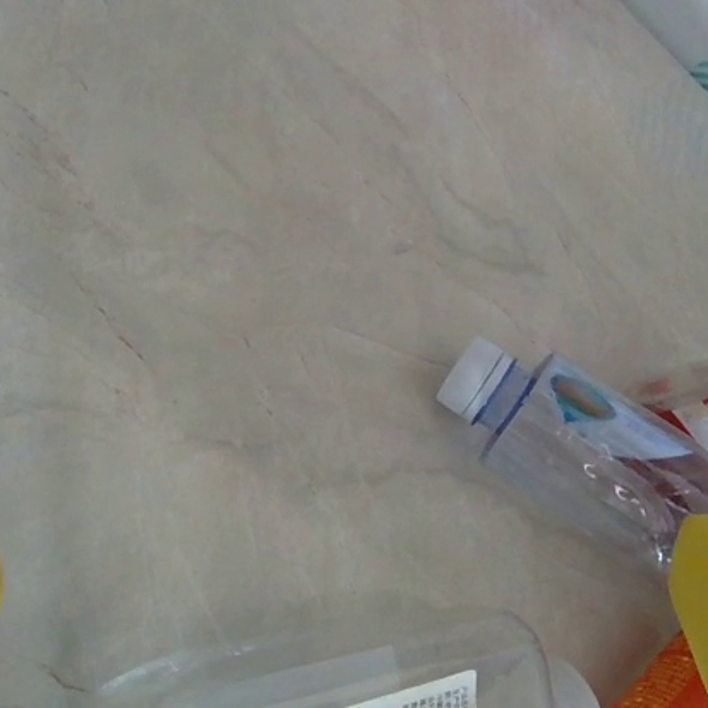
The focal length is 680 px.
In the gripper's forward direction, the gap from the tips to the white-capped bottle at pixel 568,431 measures 16.3 cm.
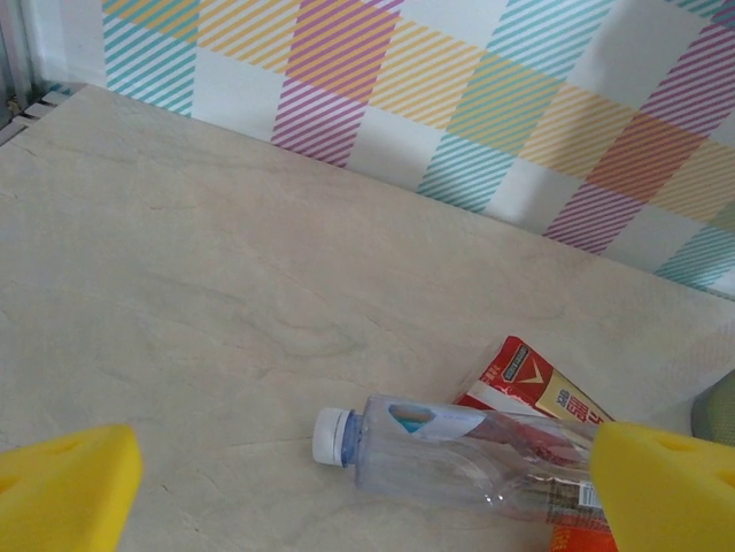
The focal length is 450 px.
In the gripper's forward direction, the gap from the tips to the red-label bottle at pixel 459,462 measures 10.2 cm.
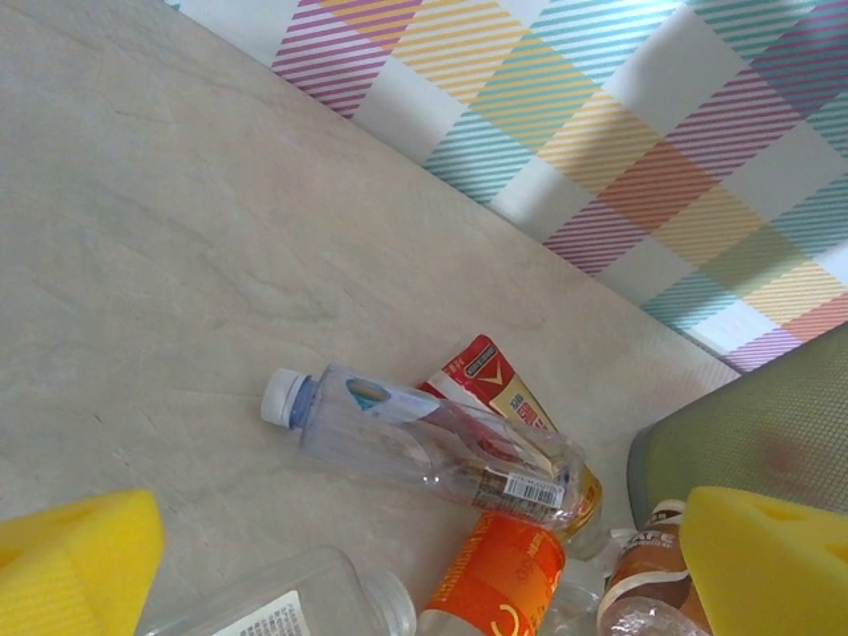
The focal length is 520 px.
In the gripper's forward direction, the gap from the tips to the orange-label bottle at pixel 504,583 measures 11.8 cm.
